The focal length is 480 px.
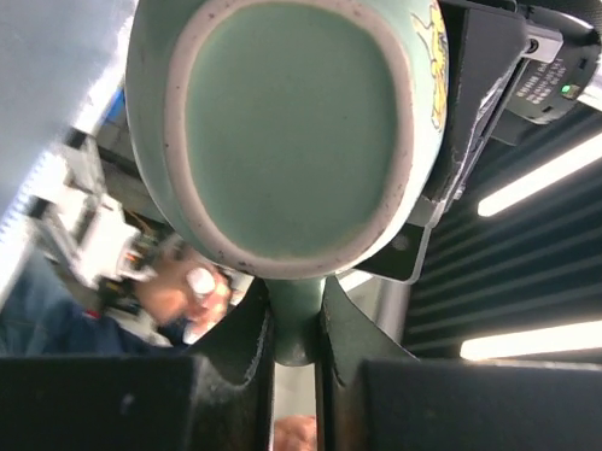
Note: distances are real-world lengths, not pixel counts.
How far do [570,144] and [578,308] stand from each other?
98.9 cm

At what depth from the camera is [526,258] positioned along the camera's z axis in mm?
2675

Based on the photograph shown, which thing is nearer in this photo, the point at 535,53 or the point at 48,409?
the point at 48,409

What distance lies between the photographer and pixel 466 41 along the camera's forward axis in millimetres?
140

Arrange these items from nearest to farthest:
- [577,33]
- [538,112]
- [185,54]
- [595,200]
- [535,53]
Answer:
1. [185,54]
2. [535,53]
3. [577,33]
4. [538,112]
5. [595,200]

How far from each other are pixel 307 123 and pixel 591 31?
0.24 meters

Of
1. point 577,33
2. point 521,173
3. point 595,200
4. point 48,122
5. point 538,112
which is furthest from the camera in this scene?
point 521,173

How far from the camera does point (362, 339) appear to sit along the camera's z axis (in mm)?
84

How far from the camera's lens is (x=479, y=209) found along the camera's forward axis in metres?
3.18

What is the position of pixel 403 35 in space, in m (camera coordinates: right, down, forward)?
(0.016, -0.030, 0.072)

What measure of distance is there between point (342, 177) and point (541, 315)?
2742 millimetres

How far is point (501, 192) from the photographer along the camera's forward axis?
3017mm

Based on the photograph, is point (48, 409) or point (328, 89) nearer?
point (48, 409)

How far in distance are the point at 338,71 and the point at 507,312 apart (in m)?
2.94

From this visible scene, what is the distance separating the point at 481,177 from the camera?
11.018ft

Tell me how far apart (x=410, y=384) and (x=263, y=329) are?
58mm

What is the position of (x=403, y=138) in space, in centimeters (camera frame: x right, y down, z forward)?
(1.7, -1.4, 7.6)

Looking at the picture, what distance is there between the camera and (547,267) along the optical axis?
8.254 ft

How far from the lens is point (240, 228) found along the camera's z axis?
8.1cm

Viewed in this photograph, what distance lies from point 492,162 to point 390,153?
352.5cm

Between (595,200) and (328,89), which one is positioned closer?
(328,89)

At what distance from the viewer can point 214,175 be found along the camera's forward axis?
0.248 feet

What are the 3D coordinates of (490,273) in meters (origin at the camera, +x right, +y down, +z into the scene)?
(1.174, 0.294, 2.930)
